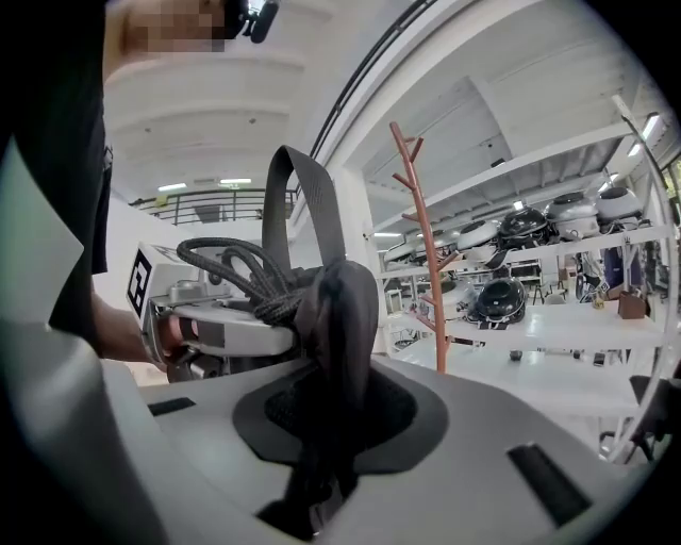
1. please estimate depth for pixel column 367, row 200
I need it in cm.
Around 180 cm.
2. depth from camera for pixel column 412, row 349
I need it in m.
Around 1.73 m.
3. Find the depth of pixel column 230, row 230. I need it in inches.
Around 129 in.
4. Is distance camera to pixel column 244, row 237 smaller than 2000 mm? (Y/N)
N.
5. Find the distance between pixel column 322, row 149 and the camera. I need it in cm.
Around 182 cm.
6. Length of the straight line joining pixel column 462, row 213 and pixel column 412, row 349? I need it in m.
Around 1.58 m.
